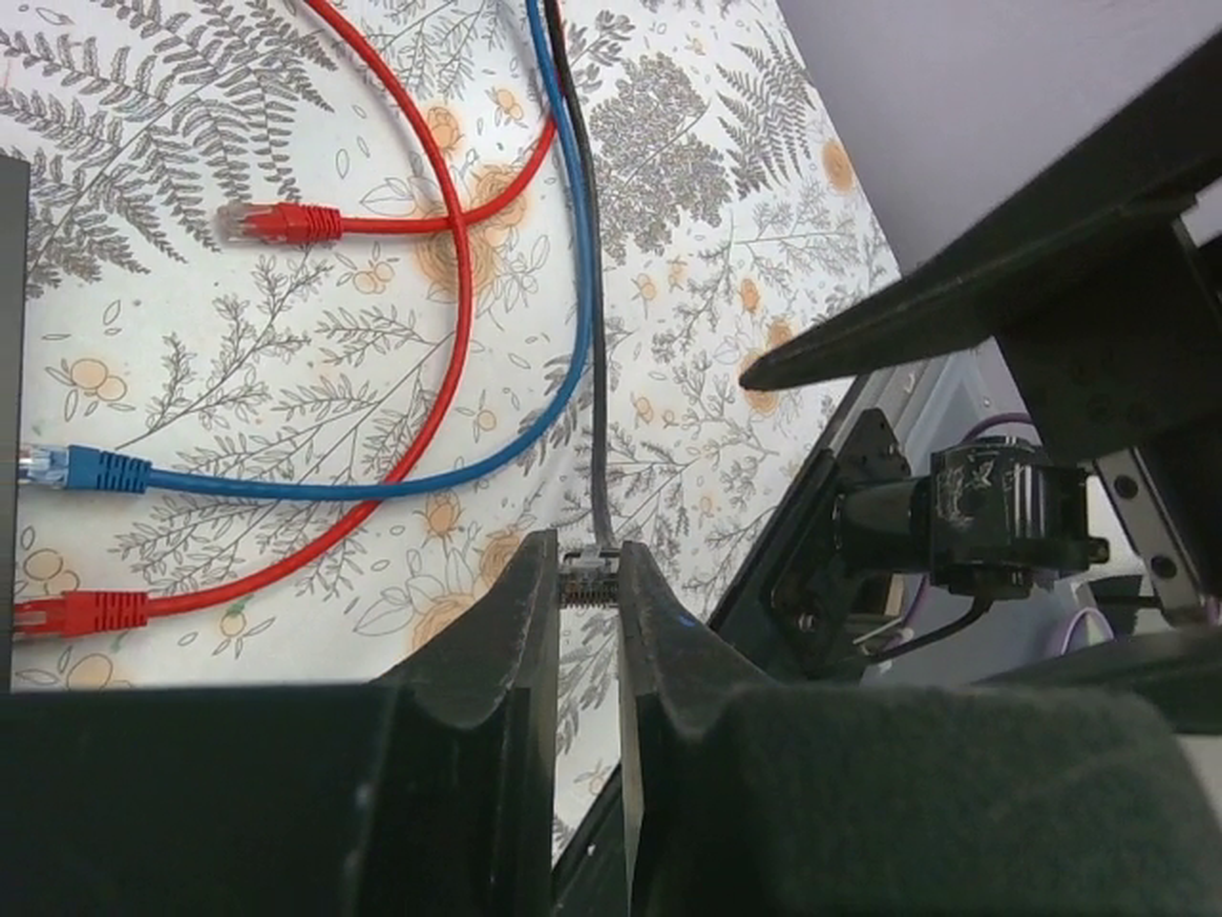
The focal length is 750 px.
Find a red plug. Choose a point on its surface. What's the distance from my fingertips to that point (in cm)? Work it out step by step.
Where the fingertips would meet: pixel (589, 556), depth ≈ 14.9 cm
Red plug: pixel (298, 224), depth ≈ 27.5 cm
Forward = object depth − fingertip depth = 27.5 − 14.9 = 12.6 cm
Right of the fingertips ≈ -10.8 cm
Down from the fingertips ≈ -10.7 cm
Straight-line distance = √(forward² + right² + down²) = √(12.6² + (-10.8)² + (-10.7)²) = 19.7 cm
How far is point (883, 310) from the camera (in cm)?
15.3
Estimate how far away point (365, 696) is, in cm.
3.6
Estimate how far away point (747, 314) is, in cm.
47.2
